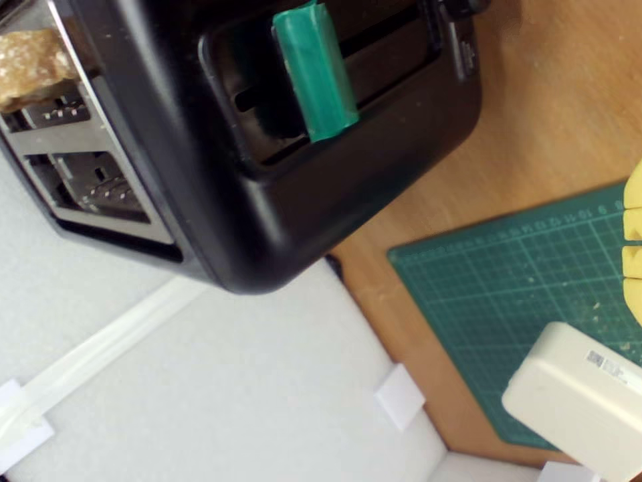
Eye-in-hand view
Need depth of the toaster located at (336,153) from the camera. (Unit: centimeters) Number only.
29.4
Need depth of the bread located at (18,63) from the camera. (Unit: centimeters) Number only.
27.6
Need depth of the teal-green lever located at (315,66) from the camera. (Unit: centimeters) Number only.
24.7
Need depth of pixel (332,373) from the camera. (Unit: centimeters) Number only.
72.1
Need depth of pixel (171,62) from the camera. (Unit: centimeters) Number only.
23.6
